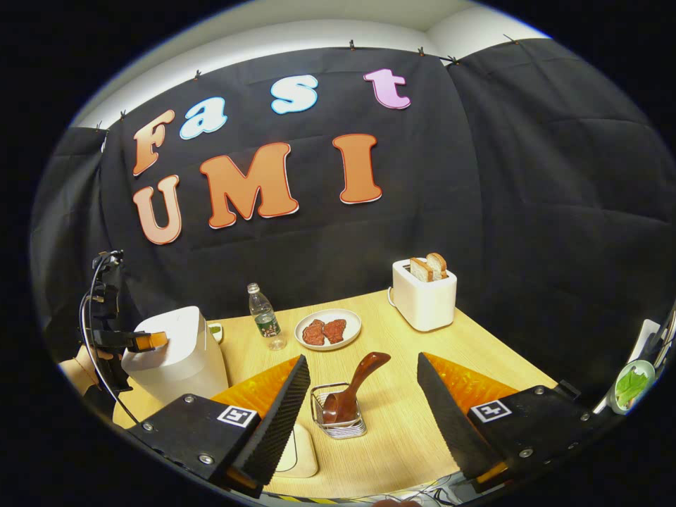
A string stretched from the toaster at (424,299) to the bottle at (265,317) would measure 39 cm.
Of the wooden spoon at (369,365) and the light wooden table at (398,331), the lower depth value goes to the wooden spoon.
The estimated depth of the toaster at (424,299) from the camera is 48 cm.
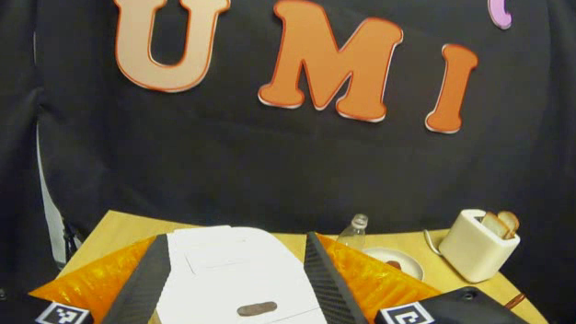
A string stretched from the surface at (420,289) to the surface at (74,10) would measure 97 cm.
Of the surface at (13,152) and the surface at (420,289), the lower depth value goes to the surface at (420,289).
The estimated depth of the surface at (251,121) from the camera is 74 cm.
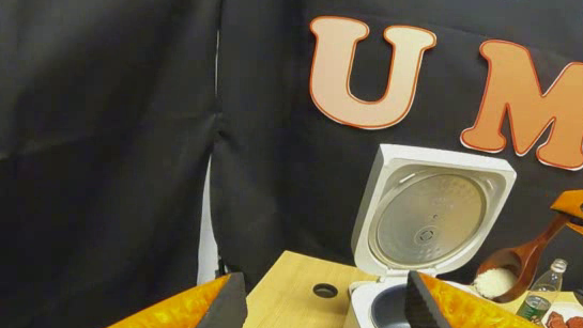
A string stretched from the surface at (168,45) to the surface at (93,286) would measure 65 cm.
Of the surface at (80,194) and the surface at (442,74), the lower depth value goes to the surface at (80,194).
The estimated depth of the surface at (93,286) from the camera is 62 cm.
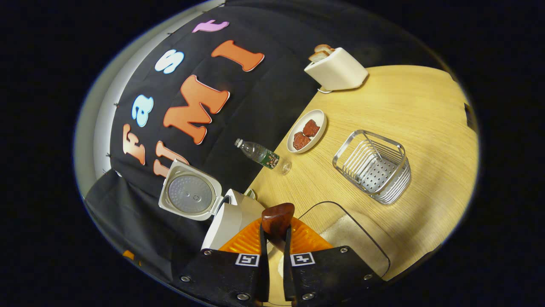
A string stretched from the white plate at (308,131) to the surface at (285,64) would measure 48 cm.
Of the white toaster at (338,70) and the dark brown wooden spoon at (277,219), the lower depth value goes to the dark brown wooden spoon.
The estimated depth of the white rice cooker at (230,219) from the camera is 24 cm.
